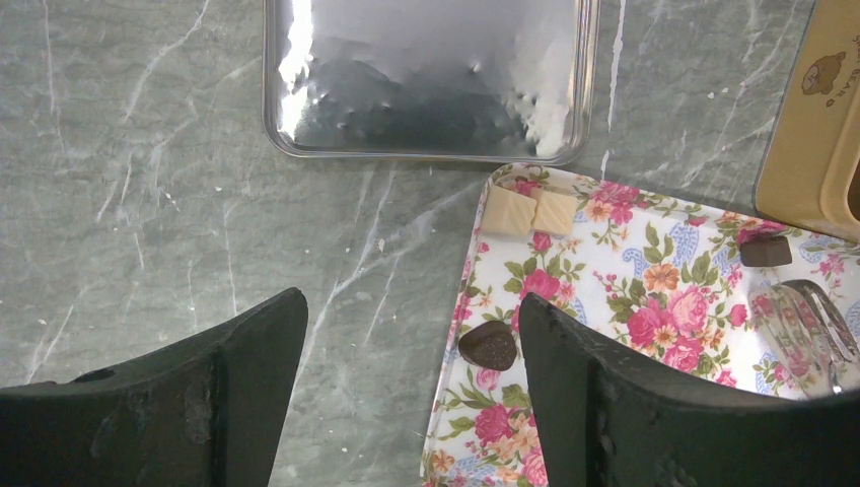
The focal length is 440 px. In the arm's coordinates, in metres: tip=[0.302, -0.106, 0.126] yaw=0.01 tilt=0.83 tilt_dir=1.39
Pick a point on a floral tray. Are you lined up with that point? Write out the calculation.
Floral tray: at (643, 273)
Going straight down, the gripper lands at: (380, 261)
Error right in the picture ~ 0.170 m
Error up in the picture ~ -0.009 m
Picture right, in the arm's axes = (cos(yaw), sin(yaw)) = (cos(0.01), sin(0.01)) = (1.000, 0.010)
Picture up, in the arm's axes = (-sin(yaw), cos(yaw)) = (-0.010, 1.000)
Move = error right * picture right + error up * picture up = 0.170 * (1.000, 0.010) + (-0.009) * (-0.010, 1.000) = (0.170, -0.007) m
New position = tip + move = (0.302, -0.106) + (0.170, -0.007) = (0.472, -0.113) m
Distance to move = sqrt(0.170**2 + (-0.007)**2) = 0.170 m
Lined up (within 0.02 m)? 0.170 >= 0.02, so no
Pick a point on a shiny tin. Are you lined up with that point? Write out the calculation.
Shiny tin: at (404, 78)
Going straight down, the gripper lands at: (380, 261)
Error right in the picture ~ 0.012 m
Error up in the picture ~ 0.105 m
Picture right, in the arm's axes = (cos(yaw), sin(yaw)) = (cos(0.01), sin(0.01)) = (1.000, 0.010)
Picture up, in the arm's axes = (-sin(yaw), cos(yaw)) = (-0.010, 1.000)
Move = error right * picture right + error up * picture up = 0.012 * (1.000, 0.010) + 0.105 * (-0.010, 1.000) = (0.011, 0.105) m
New position = tip + move = (0.302, -0.106) + (0.011, 0.105) = (0.313, -0.001) m
Distance to move = sqrt(0.011**2 + 0.105**2) = 0.106 m
Lined up (within 0.02 m)? 0.106 >= 0.02, so no
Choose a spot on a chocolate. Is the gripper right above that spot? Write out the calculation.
Chocolate: at (488, 347)
Going straight down, the gripper lands at: (380, 261)
Error right in the picture ~ 0.063 m
Error up in the picture ~ -0.052 m
Picture right, in the arm's axes = (cos(yaw), sin(yaw)) = (cos(0.01), sin(0.01)) = (1.000, 0.010)
Picture up, in the arm's axes = (-sin(yaw), cos(yaw)) = (-0.010, 1.000)
Move = error right * picture right + error up * picture up = 0.063 * (1.000, 0.010) + (-0.052) * (-0.010, 1.000) = (0.064, -0.051) m
New position = tip + move = (0.302, -0.106) + (0.064, -0.051) = (0.366, -0.157) m
Distance to move = sqrt(0.064**2 + (-0.051)**2) = 0.082 m
Lined up (within 0.02 m)? 0.082 >= 0.02, so no
